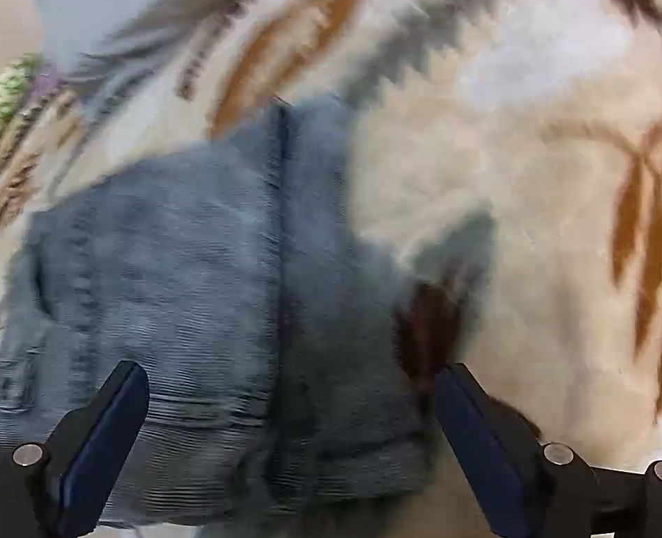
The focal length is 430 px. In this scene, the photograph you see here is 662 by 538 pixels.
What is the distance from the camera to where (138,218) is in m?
0.17

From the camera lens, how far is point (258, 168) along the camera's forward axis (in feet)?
0.53

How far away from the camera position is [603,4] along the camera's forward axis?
166mm

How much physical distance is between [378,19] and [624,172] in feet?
0.67

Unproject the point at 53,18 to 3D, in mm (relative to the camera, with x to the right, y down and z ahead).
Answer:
(-353, -325, 394)

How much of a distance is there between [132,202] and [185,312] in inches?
2.51

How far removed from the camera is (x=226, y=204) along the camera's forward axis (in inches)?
6.23

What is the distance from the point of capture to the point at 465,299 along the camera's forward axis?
0.486 feet

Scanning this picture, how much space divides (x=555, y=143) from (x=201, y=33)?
0.40 m

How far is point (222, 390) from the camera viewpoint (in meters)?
0.14

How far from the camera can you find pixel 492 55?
0.19 m

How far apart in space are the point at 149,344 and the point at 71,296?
63 millimetres

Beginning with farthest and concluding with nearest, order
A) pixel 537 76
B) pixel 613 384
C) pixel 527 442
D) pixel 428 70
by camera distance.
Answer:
pixel 428 70 > pixel 537 76 > pixel 613 384 > pixel 527 442

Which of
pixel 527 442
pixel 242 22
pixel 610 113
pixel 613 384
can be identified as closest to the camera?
pixel 527 442

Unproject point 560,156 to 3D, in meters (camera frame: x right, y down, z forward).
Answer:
(0.093, -0.043, 0.149)

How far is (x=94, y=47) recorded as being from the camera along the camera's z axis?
0.40m

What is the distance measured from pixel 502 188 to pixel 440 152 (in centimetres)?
3.9

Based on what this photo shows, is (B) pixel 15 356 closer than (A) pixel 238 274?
No

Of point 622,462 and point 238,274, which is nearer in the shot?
point 622,462

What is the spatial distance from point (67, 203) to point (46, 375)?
9.8cm

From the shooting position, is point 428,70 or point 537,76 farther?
point 428,70

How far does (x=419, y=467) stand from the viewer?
0.13 meters

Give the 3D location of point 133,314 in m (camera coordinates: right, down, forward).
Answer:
(-0.078, 0.019, 0.156)
